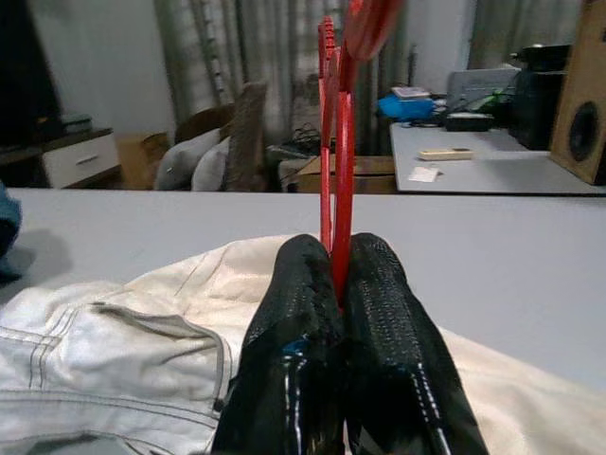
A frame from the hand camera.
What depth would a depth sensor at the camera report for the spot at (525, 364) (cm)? 30.4 cm.
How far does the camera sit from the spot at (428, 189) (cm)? 78.3 cm.
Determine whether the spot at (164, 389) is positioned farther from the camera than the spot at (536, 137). No.
